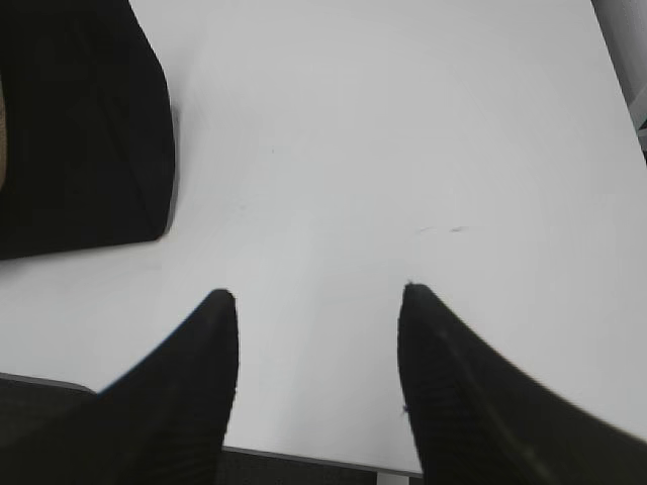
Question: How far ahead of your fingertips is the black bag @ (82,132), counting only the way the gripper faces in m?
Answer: 0.185 m

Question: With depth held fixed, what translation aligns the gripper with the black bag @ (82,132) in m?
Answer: left by 0.132 m / up by 0.003 m

